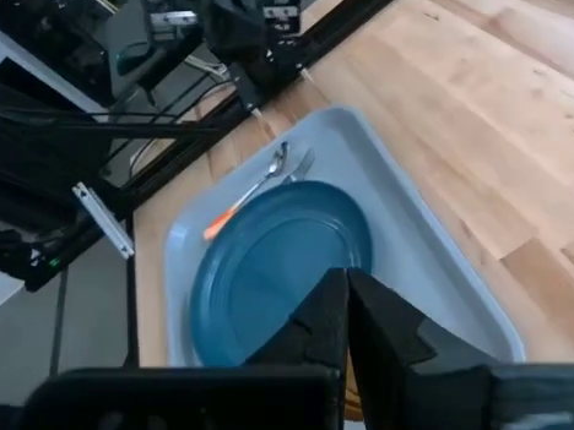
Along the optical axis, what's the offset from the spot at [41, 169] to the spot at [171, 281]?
-3.5 inches
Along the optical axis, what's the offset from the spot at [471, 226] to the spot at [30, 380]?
77.5 inches
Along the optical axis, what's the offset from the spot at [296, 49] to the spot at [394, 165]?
-9.3 inches
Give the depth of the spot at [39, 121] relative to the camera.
24.9 inches
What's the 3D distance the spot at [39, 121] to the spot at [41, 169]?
3.2 inches
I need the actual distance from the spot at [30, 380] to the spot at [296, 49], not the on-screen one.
100.3 inches
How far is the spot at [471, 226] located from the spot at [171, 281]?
16.0 inches
